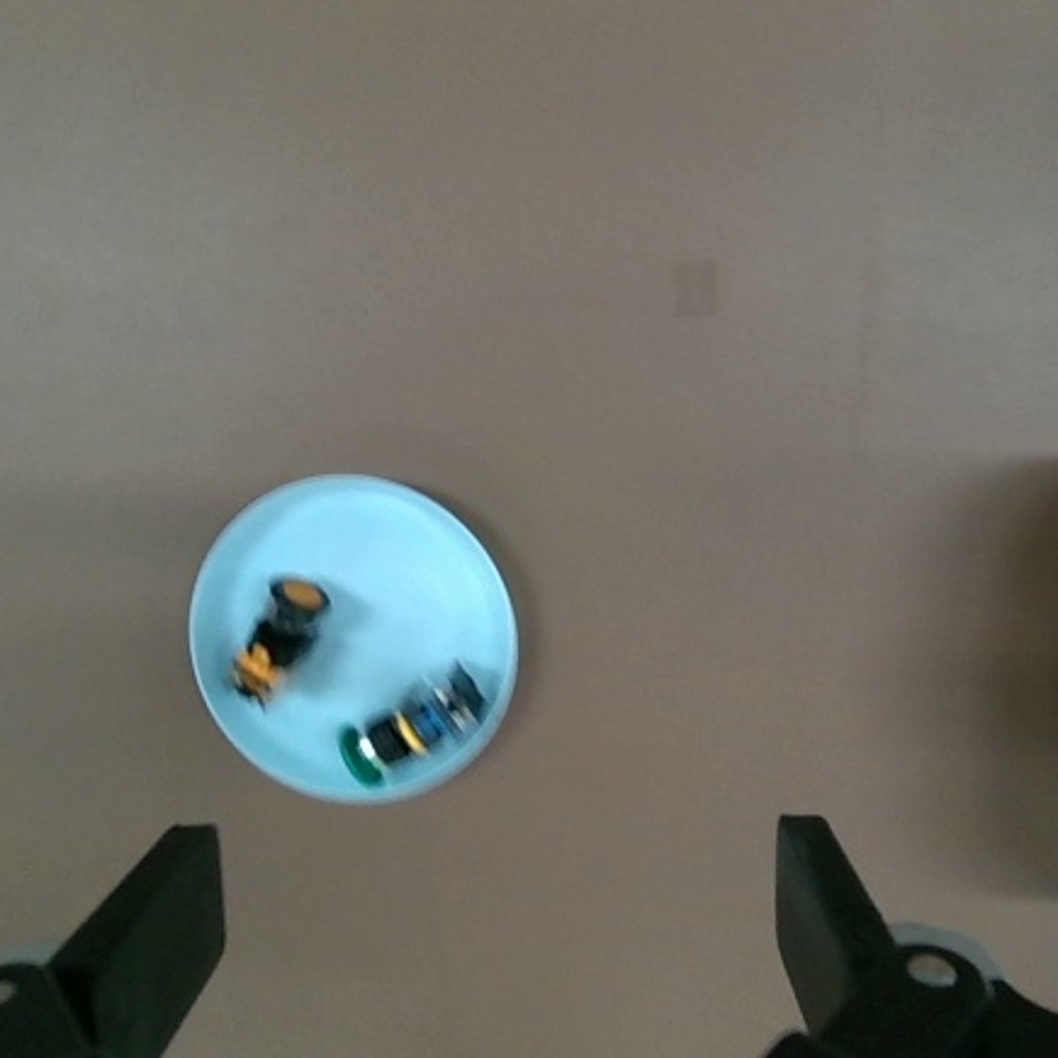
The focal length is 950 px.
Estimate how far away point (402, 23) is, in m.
0.509
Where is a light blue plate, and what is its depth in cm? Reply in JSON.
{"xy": [419, 594], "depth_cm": 53.7}
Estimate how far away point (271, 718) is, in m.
0.545
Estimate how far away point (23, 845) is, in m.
0.567
